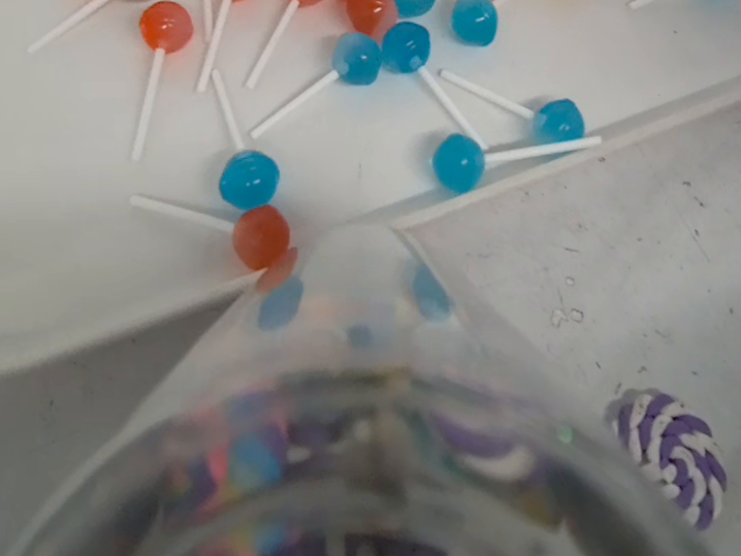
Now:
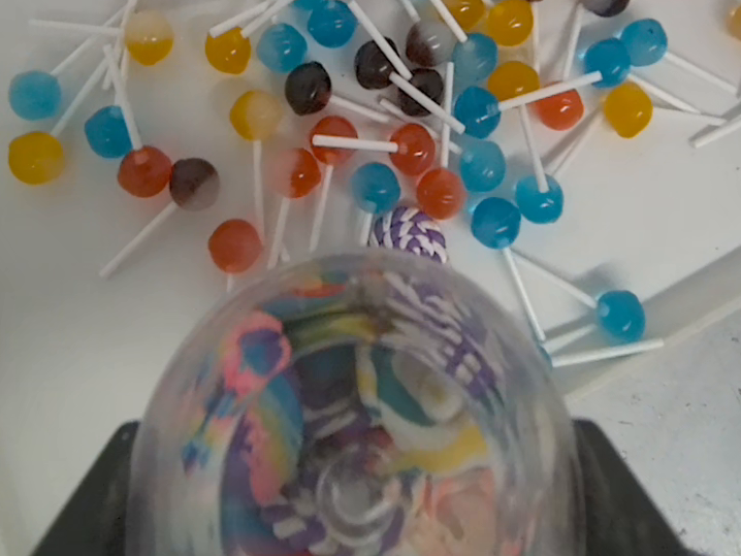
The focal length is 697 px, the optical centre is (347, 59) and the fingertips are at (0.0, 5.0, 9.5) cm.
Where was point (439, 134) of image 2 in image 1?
out of view
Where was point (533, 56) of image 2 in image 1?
out of view
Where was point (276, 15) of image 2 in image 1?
out of view
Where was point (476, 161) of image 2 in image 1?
out of view
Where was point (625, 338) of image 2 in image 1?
[564, 137]
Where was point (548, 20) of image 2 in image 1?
out of view
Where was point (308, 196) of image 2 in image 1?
out of view
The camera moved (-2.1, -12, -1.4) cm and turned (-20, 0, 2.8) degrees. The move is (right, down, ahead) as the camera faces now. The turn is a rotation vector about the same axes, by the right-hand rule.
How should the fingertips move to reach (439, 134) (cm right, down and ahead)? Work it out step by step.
Match in image 1: out of view, so can't triangulate
Estimated depth ~ 20.6 cm
Right of the camera = (x - centre x) * depth / focal length = (439 - 347) * 20.6 / 697 = 2.7 cm
Down from the camera = (y - centre y) * depth / focal length = (134 - 59) * 20.6 / 697 = 2.2 cm
From the fingertips = (right, down, depth) - fingertips = (2.7, 2.2, 20.6) - (0.0, 5.0, 9.5) = (2.7, -2.8, 11.1) cm
Between the fingers? no
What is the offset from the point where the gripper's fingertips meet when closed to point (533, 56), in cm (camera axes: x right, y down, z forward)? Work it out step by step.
Match in image 1: out of view, so can't triangulate
Estimated depth ~ 21.5 cm
Right of the camera = (x - centre x) * depth / focal length = (533 - 347) * 21.5 / 697 = 5.7 cm
Down from the camera = (y - centre y) * depth / focal length = (56 - 59) * 21.5 / 697 = -0.1 cm
From the fingertips = (right, down, depth) - fingertips = (5.7, -0.1, 21.5) - (0.0, 5.0, 9.5) = (5.7, -5.1, 12.0) cm
Between the fingers? no
